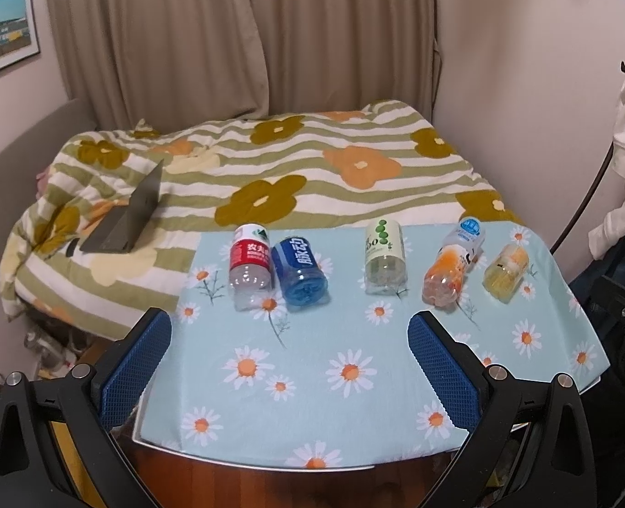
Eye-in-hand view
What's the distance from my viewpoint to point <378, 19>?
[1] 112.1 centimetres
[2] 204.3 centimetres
1
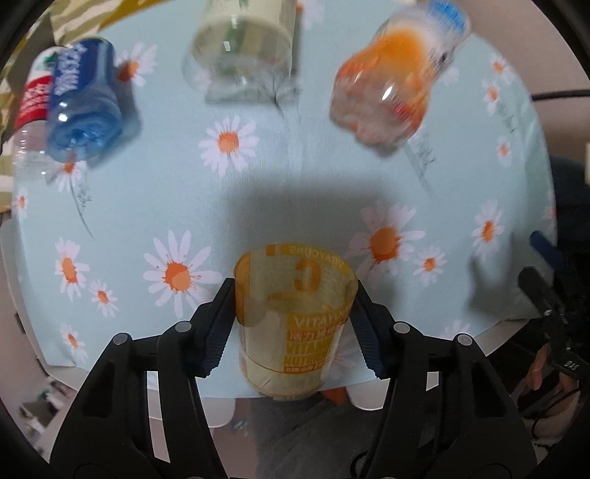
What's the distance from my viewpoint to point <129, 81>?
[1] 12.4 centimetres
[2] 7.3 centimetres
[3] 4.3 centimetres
1
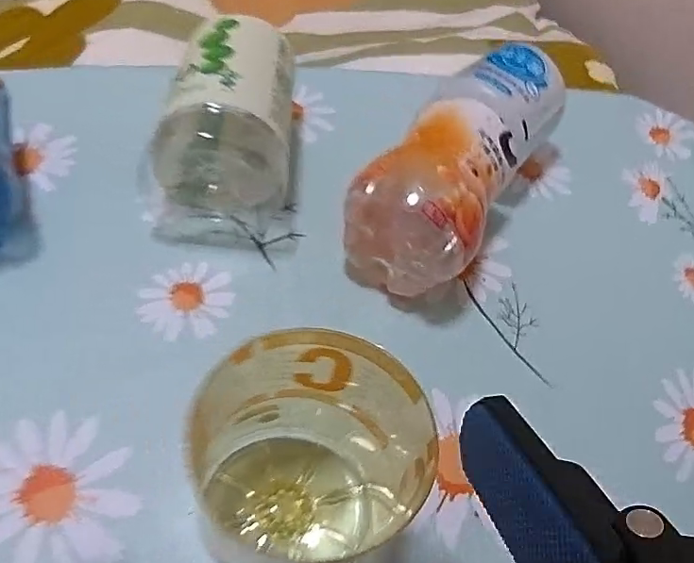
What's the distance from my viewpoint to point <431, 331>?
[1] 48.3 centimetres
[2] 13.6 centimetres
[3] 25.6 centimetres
3
